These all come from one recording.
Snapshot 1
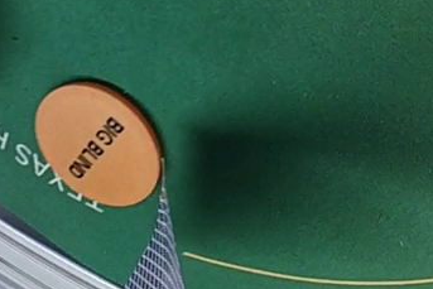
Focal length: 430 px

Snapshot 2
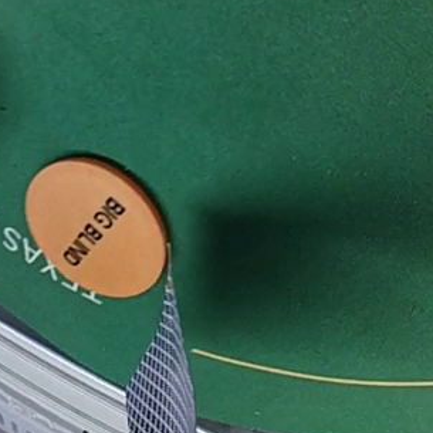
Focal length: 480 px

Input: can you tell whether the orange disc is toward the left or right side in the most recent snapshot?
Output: left
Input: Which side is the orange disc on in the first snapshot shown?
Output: left
